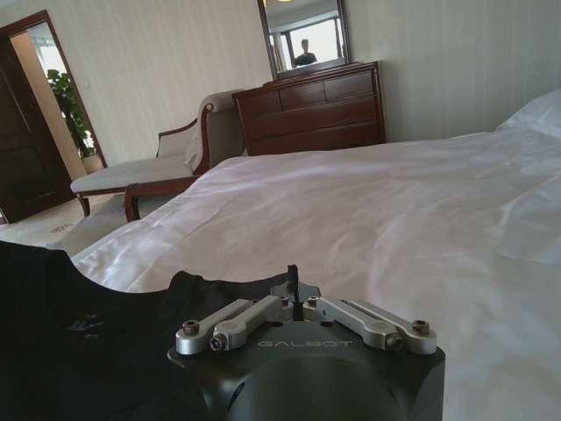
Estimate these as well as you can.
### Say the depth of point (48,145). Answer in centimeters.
434

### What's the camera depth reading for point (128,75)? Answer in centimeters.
356

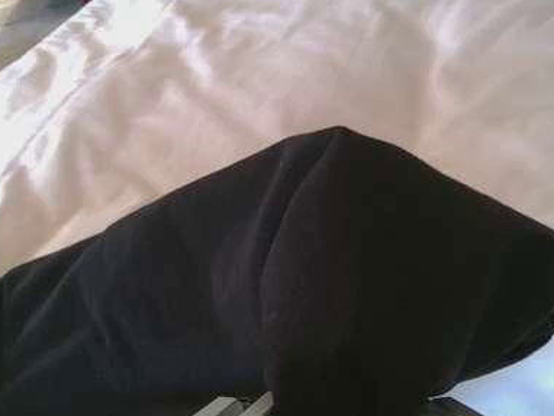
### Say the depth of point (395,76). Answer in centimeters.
52

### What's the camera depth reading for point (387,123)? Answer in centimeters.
48

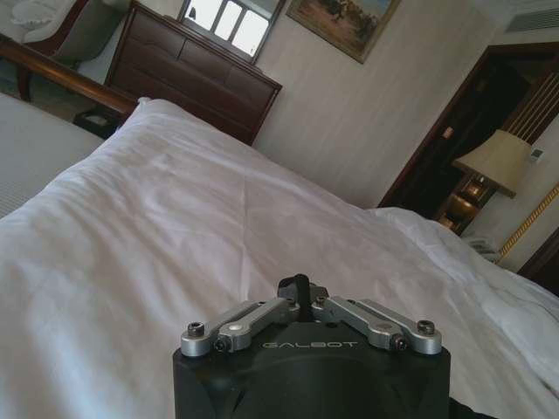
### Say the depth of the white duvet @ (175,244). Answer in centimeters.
50

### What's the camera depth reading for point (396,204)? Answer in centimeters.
356

